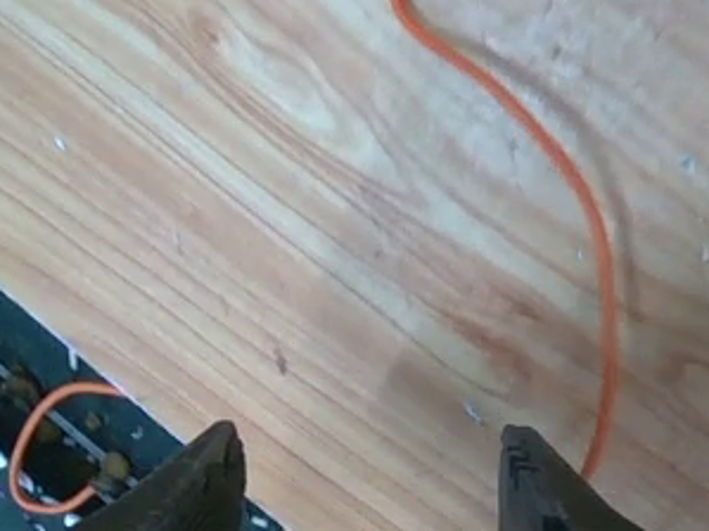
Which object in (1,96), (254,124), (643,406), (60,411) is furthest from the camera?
(60,411)

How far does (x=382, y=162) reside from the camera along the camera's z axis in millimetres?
162

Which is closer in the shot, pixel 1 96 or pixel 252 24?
pixel 252 24

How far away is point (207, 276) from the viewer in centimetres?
18.6

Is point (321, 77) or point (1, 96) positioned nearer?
point (321, 77)

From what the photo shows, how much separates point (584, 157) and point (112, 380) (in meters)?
0.108

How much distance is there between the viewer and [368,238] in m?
0.167

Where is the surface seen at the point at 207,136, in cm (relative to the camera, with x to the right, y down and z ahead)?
(-2.5, -2.2, 17.7)

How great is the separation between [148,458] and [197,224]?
0.058 meters

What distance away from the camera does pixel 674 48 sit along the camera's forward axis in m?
0.135

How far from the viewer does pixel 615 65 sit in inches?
5.50

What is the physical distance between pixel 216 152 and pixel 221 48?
1.8 centimetres

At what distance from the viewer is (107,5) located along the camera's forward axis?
18.1cm

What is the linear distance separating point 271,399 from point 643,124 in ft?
0.276

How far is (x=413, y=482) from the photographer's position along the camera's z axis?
17.5cm

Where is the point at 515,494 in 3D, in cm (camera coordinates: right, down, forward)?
(1.9, 2.6, 11.6)

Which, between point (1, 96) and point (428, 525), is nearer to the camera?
point (428, 525)

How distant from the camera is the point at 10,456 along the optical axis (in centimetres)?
22.8

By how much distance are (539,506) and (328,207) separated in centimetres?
7.6

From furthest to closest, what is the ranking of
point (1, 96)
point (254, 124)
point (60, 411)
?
point (60, 411)
point (1, 96)
point (254, 124)

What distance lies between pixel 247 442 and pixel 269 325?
0.025m

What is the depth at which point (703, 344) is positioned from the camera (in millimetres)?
143

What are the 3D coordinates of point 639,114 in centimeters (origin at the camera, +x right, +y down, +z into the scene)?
(3.9, -2.1, 14.0)
